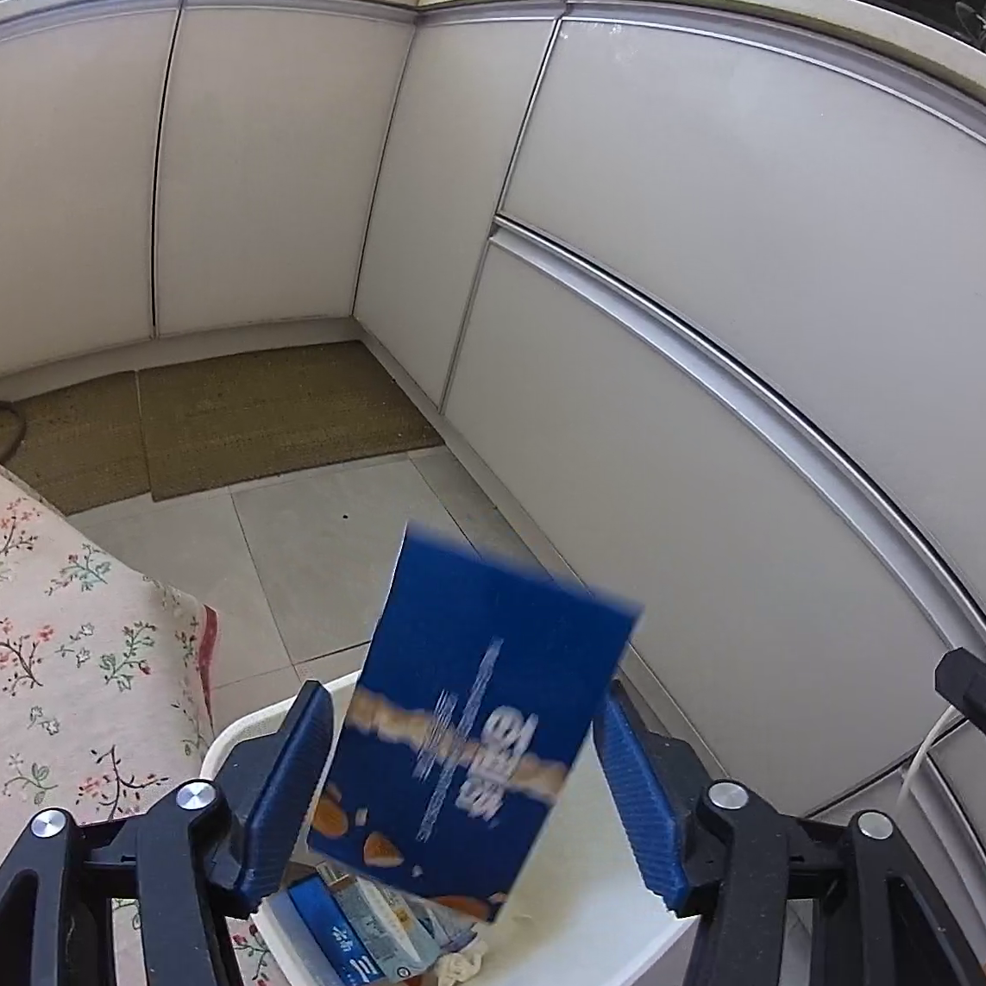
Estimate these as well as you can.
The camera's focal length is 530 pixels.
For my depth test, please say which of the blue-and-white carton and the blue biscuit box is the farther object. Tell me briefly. Looks like the blue-and-white carton.
